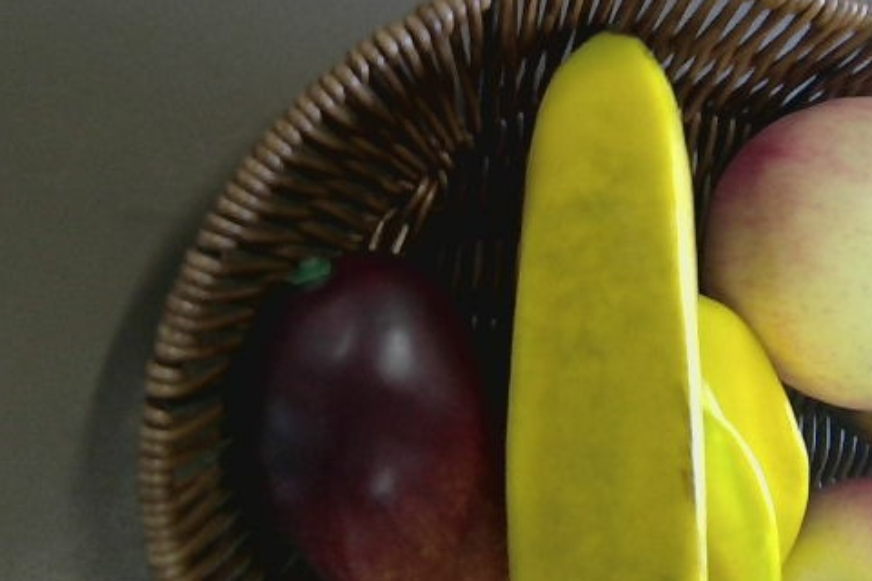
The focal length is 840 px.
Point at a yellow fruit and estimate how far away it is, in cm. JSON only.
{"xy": [607, 503], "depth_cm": 15.1}
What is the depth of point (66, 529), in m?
0.21
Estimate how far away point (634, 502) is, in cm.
15.0
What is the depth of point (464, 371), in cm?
18.1
